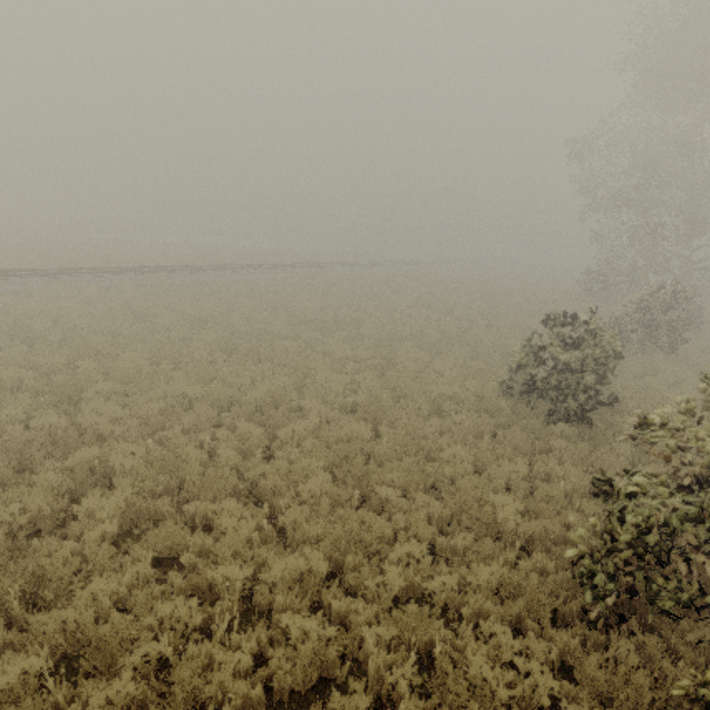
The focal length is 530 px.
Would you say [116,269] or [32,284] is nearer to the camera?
[32,284]

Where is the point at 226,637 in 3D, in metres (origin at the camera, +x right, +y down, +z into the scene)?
(-1.36, 3.05, 5.90)

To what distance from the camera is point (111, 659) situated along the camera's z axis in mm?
5593

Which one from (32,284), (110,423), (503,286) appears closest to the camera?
(110,423)

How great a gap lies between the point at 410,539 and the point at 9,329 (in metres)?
14.3

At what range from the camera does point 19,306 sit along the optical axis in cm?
2112

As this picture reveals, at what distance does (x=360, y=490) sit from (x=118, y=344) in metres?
10.7

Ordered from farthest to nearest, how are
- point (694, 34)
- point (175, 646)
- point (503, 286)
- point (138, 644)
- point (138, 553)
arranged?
point (503, 286) → point (694, 34) → point (138, 553) → point (175, 646) → point (138, 644)

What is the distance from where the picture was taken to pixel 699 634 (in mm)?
5909

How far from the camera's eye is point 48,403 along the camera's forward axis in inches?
462

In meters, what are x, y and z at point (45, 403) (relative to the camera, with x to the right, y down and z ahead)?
(-6.71, 1.06, 12.17)

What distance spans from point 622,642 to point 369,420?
23.2 feet

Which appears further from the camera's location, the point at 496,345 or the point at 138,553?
the point at 496,345

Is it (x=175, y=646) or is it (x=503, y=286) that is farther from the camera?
(x=503, y=286)

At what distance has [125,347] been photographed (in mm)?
16802

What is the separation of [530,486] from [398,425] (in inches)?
135

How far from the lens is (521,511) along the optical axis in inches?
340

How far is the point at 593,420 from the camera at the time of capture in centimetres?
1265

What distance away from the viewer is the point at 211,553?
7147 mm

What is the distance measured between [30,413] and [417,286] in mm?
28512

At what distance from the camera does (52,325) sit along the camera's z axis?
62.9ft
